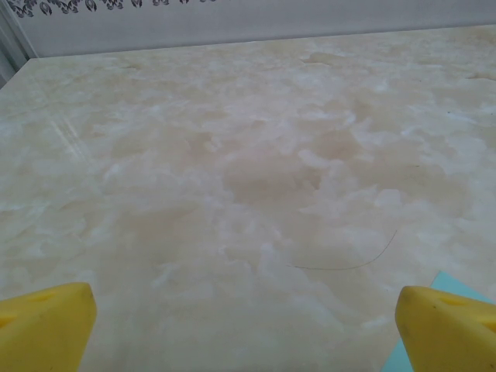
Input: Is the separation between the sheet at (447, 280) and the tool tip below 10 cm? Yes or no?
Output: no
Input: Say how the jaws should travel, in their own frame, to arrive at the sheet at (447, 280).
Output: right 11.2 cm, then down 4.7 cm, then forward 5.9 cm
